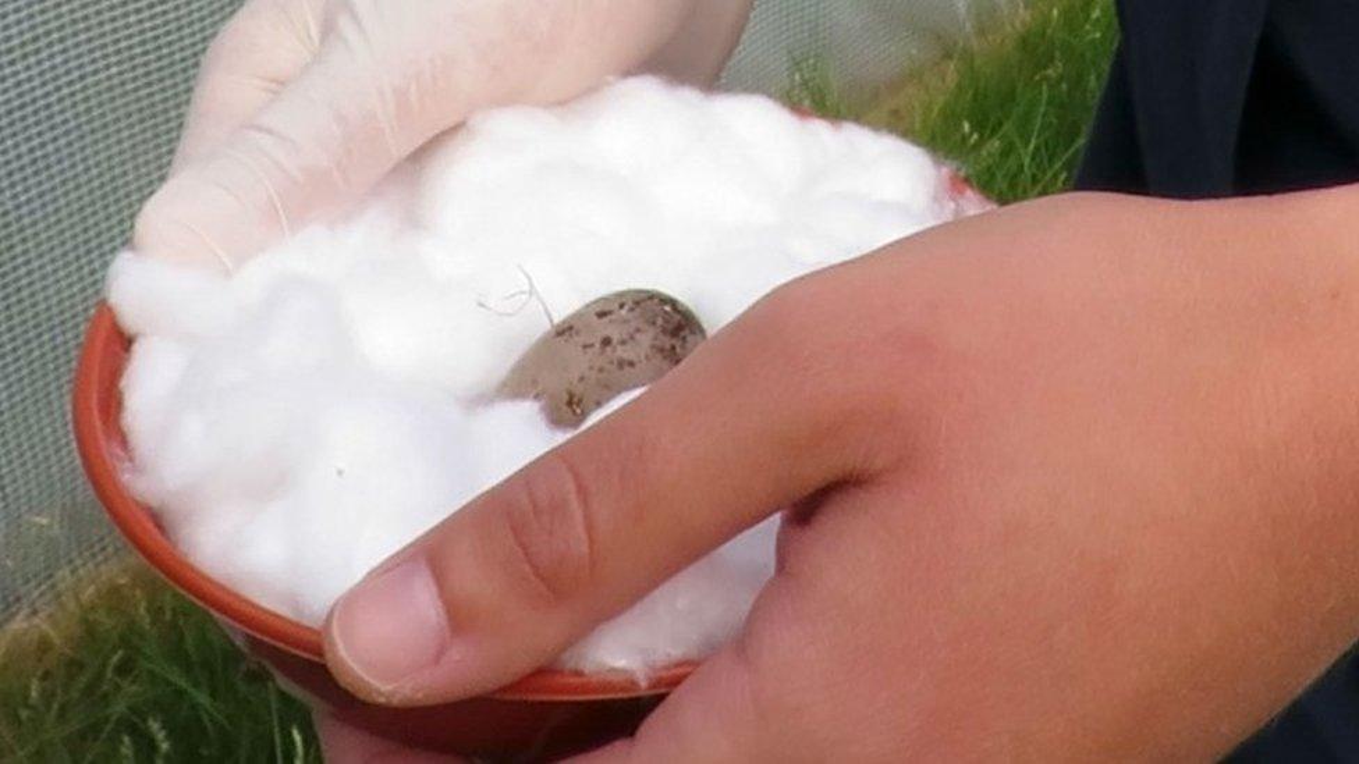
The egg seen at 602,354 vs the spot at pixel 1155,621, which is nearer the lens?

The spot at pixel 1155,621.

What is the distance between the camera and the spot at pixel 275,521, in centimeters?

Around 33.9 cm.

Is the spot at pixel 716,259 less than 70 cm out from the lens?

Yes.

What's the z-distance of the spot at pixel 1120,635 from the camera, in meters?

Around 0.309 m.

